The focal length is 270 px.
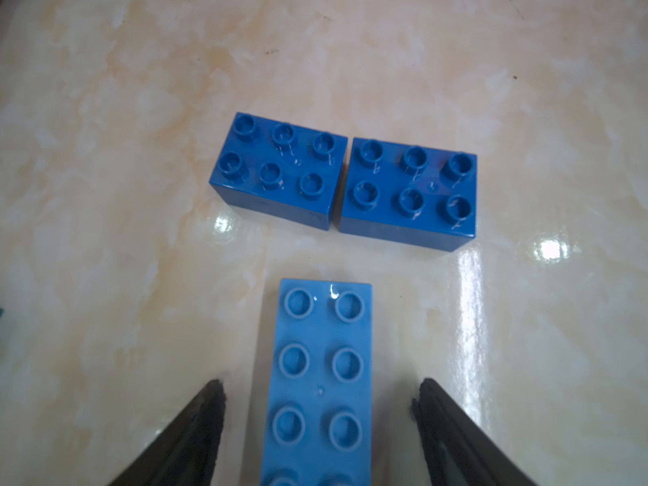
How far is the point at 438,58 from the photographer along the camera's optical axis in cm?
13.8

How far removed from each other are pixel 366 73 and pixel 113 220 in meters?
0.137

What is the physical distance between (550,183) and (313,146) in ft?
0.346

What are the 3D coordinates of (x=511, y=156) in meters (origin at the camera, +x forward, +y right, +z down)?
(0.123, 0.085, -0.037)

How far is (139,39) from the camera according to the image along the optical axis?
15.0cm

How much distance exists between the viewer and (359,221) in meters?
0.099

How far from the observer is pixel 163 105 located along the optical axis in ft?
0.450

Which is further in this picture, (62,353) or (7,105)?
(7,105)

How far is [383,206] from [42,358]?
14.3cm

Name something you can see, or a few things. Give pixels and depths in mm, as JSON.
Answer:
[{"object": "light-blue brick", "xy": [320, 379], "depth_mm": 80}, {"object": "bench", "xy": [108, 125], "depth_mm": 135}]

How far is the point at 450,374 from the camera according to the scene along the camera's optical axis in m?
0.101

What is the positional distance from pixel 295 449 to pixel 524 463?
0.080m

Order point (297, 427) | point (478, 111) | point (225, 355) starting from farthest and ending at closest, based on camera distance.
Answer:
point (478, 111) > point (225, 355) > point (297, 427)

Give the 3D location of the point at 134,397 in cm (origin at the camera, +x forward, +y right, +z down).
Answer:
(10.3, -7.1, 5.4)

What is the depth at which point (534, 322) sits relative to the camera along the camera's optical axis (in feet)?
0.343

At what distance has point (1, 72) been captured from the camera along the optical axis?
0.147 m

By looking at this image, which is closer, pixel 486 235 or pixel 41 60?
pixel 486 235

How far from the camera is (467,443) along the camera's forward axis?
0.068m
